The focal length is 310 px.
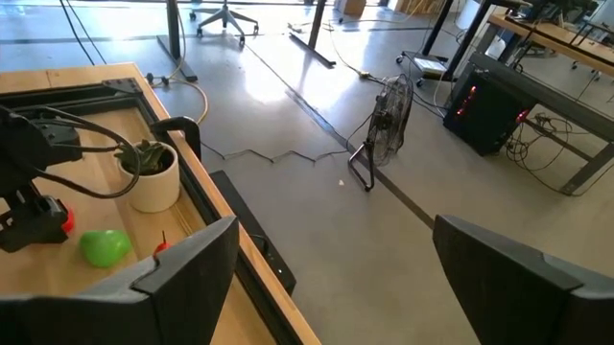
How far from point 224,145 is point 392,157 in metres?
1.139

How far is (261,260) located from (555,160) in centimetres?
312.2

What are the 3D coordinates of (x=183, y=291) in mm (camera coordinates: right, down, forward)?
(-28, 26, 68)

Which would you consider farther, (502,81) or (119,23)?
(119,23)

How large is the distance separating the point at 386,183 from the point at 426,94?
157.7 cm

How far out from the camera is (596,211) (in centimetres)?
227.1

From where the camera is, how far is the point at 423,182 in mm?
2058

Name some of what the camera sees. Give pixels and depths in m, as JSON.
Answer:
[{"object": "plant", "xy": [153, 177], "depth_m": 0.407}]

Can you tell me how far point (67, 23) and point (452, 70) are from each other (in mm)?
3527

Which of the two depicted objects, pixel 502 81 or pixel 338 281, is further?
pixel 502 81

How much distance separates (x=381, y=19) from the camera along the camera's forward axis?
4.713m

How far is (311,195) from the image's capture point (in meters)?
1.745

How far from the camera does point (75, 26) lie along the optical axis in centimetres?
252.7

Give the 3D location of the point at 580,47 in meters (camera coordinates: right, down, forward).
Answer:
(1.895, -0.886, 2.177)

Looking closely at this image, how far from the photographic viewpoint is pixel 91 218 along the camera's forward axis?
1.380ft

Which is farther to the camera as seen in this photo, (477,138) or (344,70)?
(344,70)

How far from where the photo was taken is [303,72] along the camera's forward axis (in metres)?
2.850

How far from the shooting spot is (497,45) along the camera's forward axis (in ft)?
9.302
